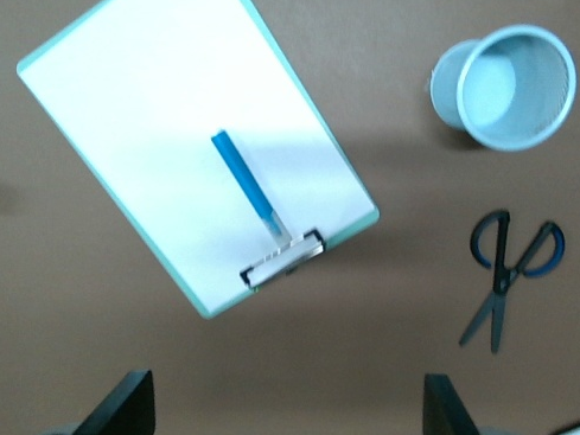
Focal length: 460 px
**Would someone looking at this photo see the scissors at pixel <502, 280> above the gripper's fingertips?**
yes

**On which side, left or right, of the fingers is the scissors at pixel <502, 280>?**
right

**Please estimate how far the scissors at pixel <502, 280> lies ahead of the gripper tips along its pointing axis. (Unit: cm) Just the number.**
32.0

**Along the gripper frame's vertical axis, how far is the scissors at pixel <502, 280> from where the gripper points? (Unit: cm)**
down: 4.3

